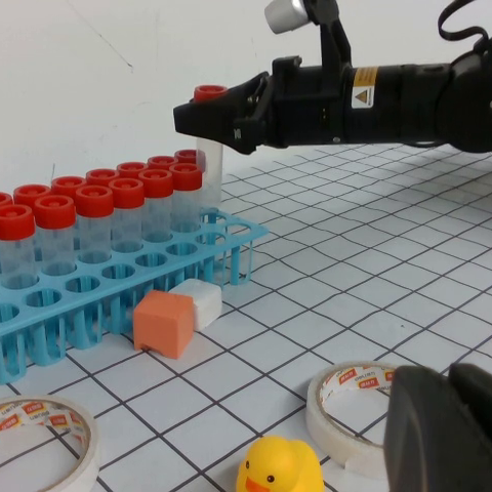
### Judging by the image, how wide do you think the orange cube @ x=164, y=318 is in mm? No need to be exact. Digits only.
49

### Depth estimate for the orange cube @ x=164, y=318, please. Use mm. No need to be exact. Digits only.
467

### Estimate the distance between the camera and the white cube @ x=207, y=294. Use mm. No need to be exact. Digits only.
510

